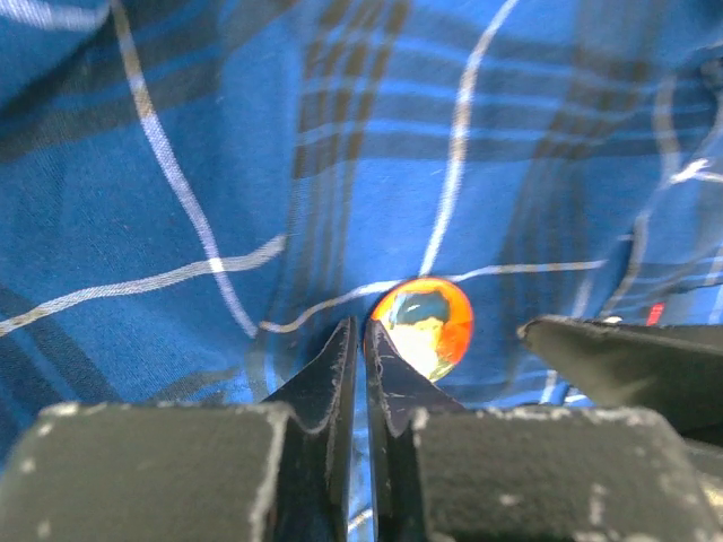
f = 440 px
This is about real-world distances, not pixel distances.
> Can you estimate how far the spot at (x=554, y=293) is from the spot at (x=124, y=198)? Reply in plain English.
It comes to 14.9 cm.
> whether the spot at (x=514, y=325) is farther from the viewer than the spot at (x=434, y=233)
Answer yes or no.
Yes.
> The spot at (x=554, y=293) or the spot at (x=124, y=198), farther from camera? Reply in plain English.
Farther: the spot at (x=554, y=293)
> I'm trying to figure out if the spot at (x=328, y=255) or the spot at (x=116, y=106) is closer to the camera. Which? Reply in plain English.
Pretty sure it's the spot at (x=116, y=106).
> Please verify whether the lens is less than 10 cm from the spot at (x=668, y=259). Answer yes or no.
No.
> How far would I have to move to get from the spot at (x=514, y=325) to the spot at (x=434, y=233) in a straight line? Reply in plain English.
Roughly 6.4 cm.
